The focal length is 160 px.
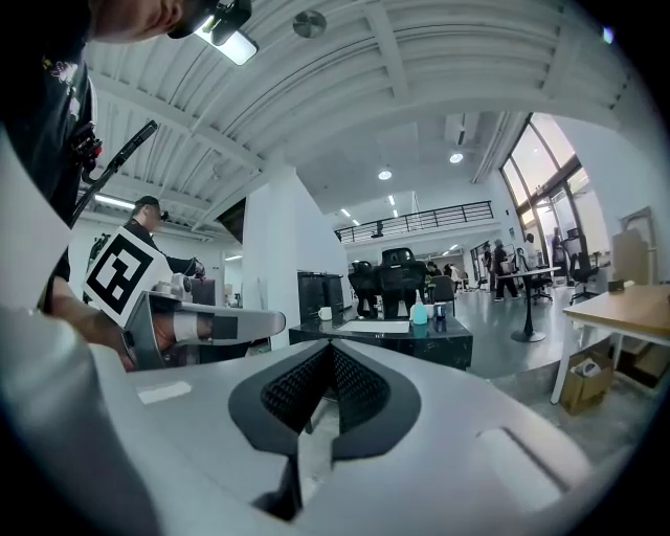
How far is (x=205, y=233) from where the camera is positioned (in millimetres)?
3487

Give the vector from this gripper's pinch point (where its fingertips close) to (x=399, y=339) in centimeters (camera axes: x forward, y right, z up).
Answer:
(56.1, 30.7, -29.6)

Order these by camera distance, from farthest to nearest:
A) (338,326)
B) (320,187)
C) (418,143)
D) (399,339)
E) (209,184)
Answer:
(320,187), (418,143), (209,184), (338,326), (399,339)

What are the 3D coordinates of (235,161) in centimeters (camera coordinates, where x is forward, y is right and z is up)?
(176.9, -139.8, 144.5)

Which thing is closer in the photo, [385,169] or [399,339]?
[399,339]

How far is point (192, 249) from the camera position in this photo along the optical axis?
343.5cm

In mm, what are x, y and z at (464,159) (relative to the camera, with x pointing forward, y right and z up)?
(4345, 4919, 4006)

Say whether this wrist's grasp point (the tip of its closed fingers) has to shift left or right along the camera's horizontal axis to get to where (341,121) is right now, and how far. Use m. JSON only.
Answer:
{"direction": "right", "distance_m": 0.077}

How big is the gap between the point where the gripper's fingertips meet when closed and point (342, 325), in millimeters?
993

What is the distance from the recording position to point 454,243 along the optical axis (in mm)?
5733

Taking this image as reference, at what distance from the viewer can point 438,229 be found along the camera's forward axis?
5.471m

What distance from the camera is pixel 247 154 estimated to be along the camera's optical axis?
1.607 m

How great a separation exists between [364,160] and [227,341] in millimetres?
6733

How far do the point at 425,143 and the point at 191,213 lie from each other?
7.155 m

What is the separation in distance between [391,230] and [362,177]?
2.617 metres

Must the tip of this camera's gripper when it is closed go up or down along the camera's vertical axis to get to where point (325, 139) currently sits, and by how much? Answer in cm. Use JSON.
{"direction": "up", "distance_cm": 139.9}

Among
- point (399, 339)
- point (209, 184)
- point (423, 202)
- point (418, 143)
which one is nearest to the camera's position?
point (399, 339)

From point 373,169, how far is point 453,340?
22.083ft

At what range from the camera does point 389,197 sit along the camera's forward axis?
6.691 metres

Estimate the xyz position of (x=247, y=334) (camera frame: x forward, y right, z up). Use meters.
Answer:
(0.119, -0.074, -0.059)

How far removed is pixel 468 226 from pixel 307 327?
689.7 cm

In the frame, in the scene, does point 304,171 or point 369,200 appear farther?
point 369,200

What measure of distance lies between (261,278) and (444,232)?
251.07 inches

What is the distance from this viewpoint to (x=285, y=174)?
1.684 metres

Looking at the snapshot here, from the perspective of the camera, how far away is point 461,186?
5.198 m

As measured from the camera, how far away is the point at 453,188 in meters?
5.358
